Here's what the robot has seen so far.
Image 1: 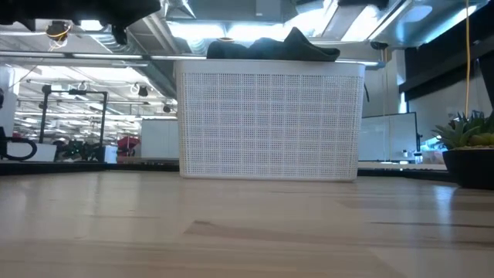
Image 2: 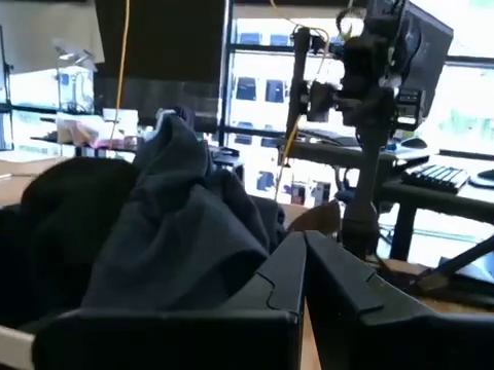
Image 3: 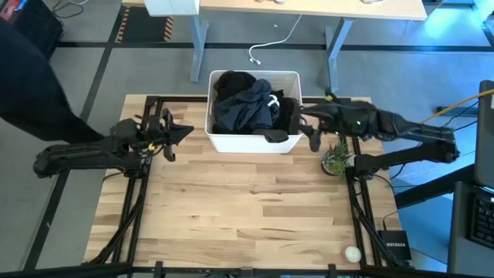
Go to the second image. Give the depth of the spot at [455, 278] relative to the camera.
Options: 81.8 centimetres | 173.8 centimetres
81.8 centimetres
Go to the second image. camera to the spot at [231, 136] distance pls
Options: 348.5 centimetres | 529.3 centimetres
348.5 centimetres
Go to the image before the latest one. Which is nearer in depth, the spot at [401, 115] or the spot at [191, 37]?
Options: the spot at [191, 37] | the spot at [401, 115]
the spot at [401, 115]
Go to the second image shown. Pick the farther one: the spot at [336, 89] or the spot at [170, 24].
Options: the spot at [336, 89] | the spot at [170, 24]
the spot at [170, 24]
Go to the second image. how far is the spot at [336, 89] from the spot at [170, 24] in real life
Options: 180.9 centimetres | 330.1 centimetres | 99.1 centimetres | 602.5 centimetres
330.1 centimetres
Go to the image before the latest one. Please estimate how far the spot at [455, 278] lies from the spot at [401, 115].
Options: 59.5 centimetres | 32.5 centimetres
59.5 centimetres
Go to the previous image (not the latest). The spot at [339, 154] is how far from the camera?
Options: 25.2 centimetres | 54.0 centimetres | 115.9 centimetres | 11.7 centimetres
115.9 centimetres
